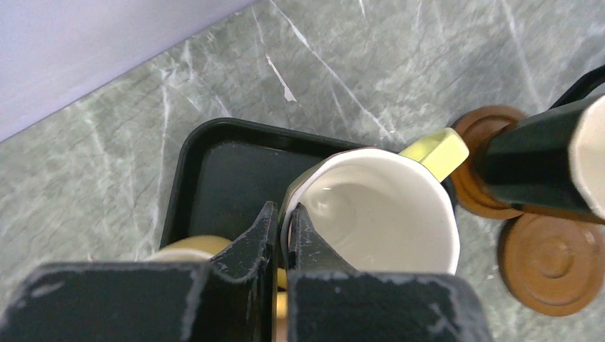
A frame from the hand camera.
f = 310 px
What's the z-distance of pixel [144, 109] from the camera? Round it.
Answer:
0.27 meters
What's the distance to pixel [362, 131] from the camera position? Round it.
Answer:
0.29 meters
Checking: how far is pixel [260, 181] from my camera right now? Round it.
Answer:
0.28 meters
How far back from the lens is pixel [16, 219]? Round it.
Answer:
0.25 meters
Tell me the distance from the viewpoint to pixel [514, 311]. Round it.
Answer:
0.30 meters
